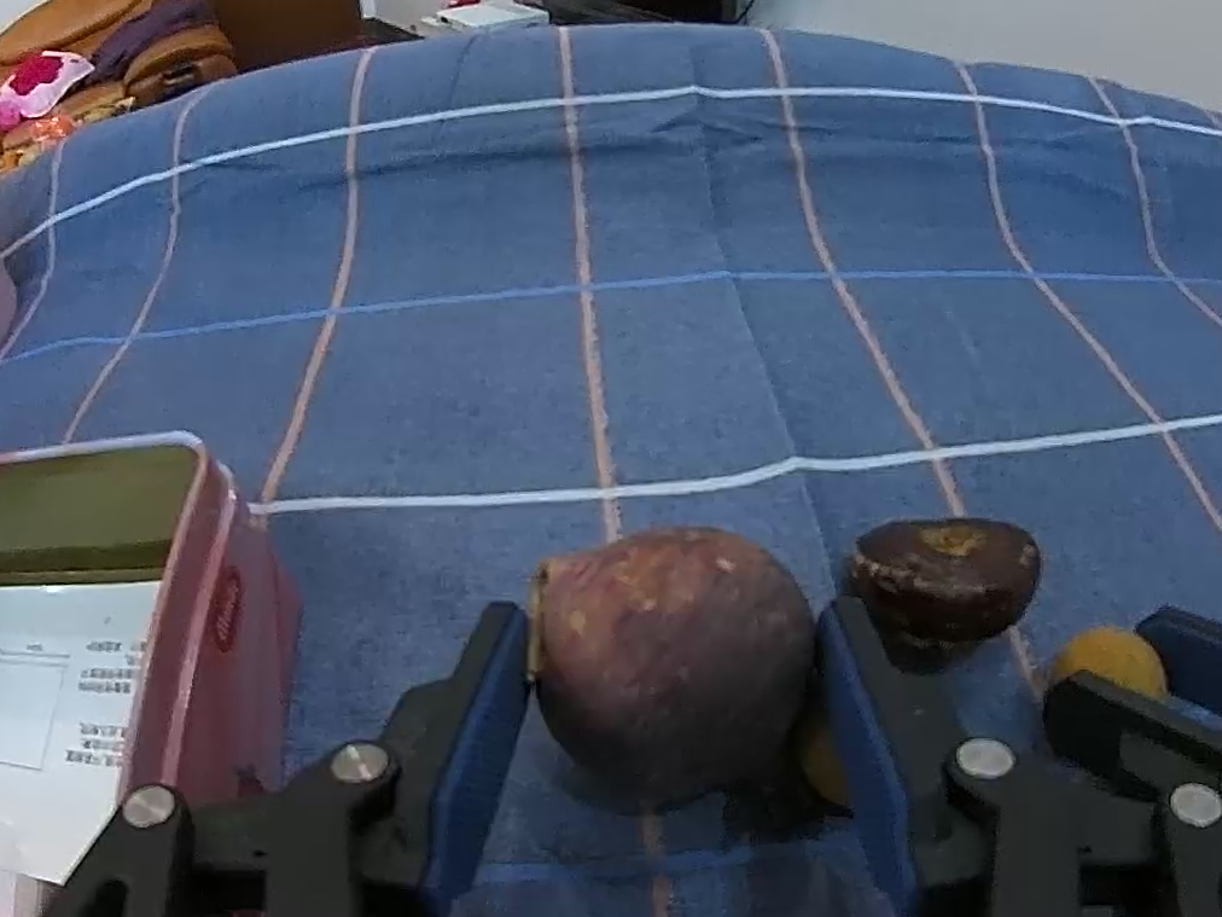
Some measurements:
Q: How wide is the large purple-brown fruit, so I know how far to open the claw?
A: To fit around the large purple-brown fruit, the fingers should spread 0.045 m.
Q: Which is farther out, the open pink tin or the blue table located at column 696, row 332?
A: Given the open pink tin and the blue table, the farther one from the lens is the blue table.
